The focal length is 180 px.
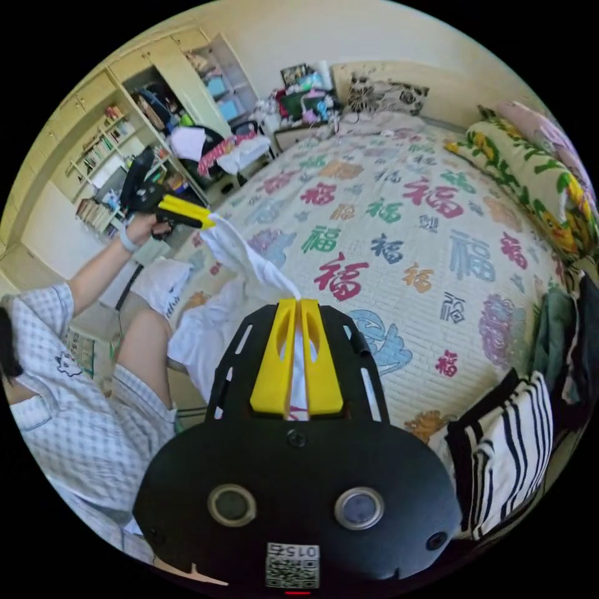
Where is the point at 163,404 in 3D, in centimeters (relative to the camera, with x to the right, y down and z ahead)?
(-41.1, 30.9, 39.1)

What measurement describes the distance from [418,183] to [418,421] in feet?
2.45

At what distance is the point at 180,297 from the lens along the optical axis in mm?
612

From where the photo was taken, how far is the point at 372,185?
53.6 cm

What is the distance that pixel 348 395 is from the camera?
6.1 centimetres

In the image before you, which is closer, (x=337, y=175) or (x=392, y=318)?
(x=392, y=318)

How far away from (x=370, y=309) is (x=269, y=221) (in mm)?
488

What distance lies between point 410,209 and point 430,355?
0.43 m

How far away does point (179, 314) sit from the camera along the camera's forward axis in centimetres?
57.2

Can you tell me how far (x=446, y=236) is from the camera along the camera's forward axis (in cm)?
36.8

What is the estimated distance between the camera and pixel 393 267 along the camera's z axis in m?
0.39

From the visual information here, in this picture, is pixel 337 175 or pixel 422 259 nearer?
pixel 422 259

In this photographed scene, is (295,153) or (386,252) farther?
(295,153)

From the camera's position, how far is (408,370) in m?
0.29

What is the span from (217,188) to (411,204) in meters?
2.66

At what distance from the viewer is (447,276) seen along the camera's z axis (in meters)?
0.33

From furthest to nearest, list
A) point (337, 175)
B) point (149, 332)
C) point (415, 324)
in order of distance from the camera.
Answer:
point (337, 175) > point (149, 332) > point (415, 324)

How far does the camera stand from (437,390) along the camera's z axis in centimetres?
25.1

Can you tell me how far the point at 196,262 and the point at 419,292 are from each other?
2.598 feet

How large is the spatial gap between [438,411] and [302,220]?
635mm

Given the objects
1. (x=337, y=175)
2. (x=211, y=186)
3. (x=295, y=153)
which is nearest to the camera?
(x=337, y=175)

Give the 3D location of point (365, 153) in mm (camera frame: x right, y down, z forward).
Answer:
(348, -770, 682)

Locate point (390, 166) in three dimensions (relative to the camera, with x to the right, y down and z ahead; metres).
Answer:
(0.403, -0.595, 0.572)
